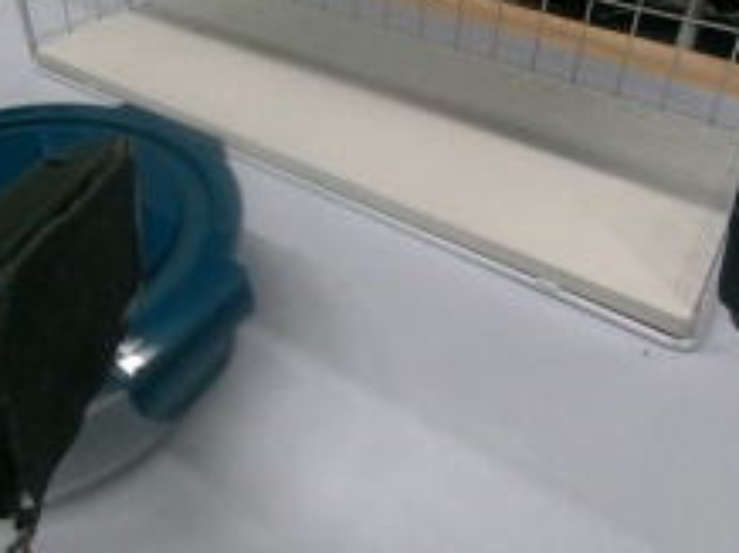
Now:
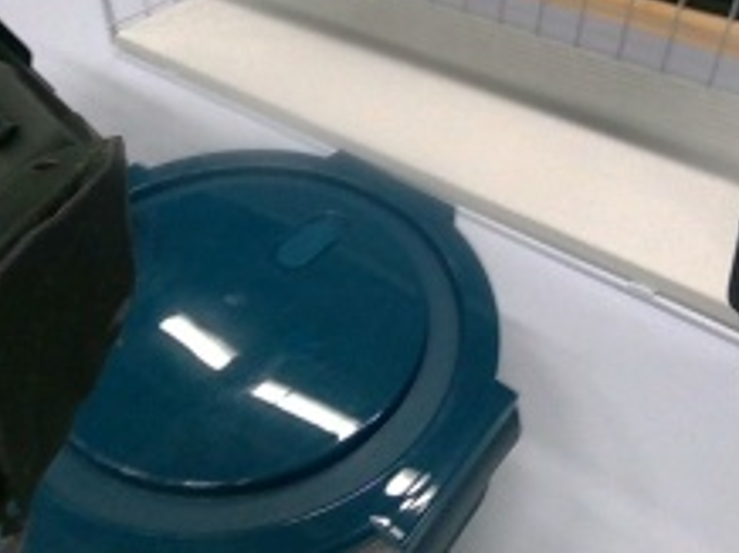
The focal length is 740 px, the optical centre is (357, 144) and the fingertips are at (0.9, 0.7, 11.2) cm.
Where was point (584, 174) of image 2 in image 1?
[495, 178]
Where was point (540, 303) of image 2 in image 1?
[443, 299]
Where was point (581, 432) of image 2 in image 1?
[474, 417]
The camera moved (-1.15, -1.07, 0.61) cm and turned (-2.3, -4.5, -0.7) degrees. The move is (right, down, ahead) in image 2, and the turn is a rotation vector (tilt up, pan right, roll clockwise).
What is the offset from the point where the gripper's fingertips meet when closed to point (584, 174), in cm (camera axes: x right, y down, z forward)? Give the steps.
In image 1: (495, 178)
Lens distortion: small
Without the rotation = (495, 178) rotated by (2.3, 4.5, 0.7) degrees = (556, 151)
Parallax in x = 556 - 584 = -28 px
Pixels from centre = 556 - 357 = 199 px
Depth = (focal length * move right - pixels from centre * move ahead) / parallax = (740 * (-1.15) - 199 * 0.61) / (-28) = (-851 - 121.39) / (-28) = -972.39 / (-28) = 34.7 cm
Right of the camera = (x - centre x) * depth / focal length = (584 - 357) * 34.7 / 740 = 10.6 cm
Down from the camera = (y - centre y) * depth / focal length = (174 - 144) * 34.7 / 740 = 1.4 cm
From the fingertips = (right, down, depth) - fingertips = (10.6, 1.4, 34.7) - (0.9, 0.7, 11.2) = (9.7, 0.7, 23.5) cm
Is that point where the fingertips would close? no
